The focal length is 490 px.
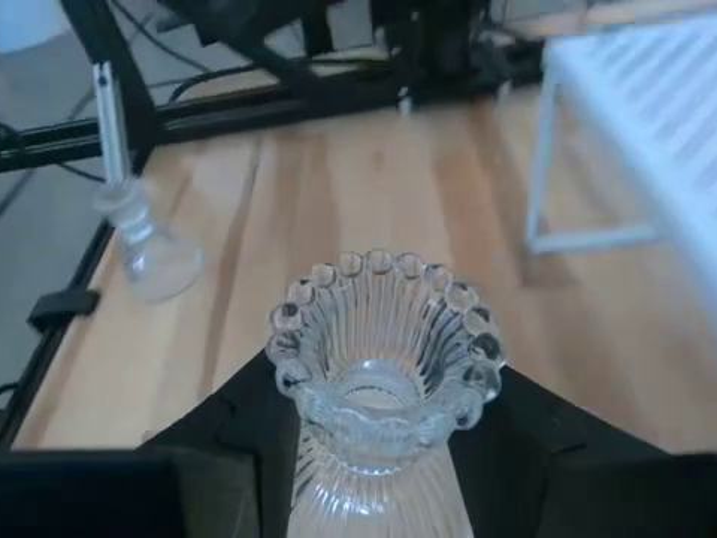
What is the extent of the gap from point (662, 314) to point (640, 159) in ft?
0.570

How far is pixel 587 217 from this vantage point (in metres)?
0.396

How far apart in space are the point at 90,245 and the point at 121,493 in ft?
1.632

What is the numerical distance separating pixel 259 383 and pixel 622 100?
220 mm

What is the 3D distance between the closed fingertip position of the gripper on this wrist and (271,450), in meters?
0.045

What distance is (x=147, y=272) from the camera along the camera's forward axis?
16.00 inches

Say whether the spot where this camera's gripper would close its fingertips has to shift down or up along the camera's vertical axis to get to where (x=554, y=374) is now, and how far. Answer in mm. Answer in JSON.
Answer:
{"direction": "down", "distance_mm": 46}

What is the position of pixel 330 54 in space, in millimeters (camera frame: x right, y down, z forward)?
(-39, -292, 664)

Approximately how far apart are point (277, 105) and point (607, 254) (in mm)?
392

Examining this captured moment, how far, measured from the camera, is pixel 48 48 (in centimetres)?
310.9

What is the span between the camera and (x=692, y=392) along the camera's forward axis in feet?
0.950

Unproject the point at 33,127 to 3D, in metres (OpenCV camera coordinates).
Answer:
(-0.434, -0.189, 0.618)

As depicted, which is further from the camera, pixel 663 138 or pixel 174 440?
pixel 663 138

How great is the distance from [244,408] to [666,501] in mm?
50

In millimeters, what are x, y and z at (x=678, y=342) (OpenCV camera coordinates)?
(196, 46, 312)

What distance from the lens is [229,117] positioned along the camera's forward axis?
573 mm

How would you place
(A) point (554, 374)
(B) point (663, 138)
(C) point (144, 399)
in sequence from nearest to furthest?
(B) point (663, 138), (A) point (554, 374), (C) point (144, 399)

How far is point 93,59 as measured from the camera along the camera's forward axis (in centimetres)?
50.0

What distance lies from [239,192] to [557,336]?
0.325 metres

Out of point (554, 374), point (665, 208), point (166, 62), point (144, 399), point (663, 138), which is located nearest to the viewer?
point (665, 208)

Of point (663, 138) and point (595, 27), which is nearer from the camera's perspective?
point (663, 138)

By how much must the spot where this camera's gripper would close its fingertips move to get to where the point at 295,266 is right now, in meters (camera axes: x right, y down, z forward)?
(-0.056, -0.021, 0.295)

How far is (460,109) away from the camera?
536 millimetres

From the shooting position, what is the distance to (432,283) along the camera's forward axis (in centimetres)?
9.2

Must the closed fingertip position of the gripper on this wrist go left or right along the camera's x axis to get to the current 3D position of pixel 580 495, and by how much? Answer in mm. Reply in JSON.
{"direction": "right", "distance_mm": 22}

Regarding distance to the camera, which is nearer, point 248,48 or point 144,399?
point 144,399

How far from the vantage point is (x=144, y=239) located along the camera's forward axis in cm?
38.7
